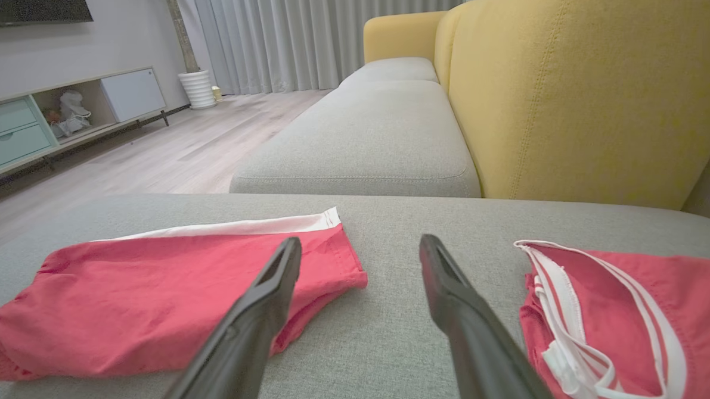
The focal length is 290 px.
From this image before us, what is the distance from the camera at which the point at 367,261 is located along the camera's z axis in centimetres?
29.7

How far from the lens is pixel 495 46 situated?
0.618 meters

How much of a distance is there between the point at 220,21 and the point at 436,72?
3.020 m

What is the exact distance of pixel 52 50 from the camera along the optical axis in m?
2.070

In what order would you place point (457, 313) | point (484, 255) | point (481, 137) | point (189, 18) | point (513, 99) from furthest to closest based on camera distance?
point (189, 18) > point (481, 137) > point (513, 99) > point (484, 255) > point (457, 313)

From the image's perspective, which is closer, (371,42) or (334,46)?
(371,42)

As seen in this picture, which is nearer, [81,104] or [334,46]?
[81,104]

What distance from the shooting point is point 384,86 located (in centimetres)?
131.5

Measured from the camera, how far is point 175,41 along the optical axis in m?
3.206

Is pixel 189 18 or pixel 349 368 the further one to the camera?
pixel 189 18

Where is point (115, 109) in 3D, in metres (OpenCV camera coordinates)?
(-1.815, -0.685, 2.232)

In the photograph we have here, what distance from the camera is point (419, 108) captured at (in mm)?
961

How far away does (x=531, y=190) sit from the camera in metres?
0.505

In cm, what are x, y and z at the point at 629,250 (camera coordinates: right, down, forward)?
(28.8, 5.3, 29.4)

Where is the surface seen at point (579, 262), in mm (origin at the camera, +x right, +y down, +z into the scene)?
(179, 50, 226)

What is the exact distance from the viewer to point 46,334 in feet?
0.646

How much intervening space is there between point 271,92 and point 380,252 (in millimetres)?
4074

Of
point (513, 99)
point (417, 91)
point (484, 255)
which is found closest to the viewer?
point (484, 255)

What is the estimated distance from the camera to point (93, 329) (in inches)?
8.17

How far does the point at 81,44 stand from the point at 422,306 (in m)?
3.256

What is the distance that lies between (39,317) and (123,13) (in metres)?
3.484

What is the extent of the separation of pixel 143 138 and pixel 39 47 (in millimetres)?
843

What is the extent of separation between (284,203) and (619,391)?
404mm
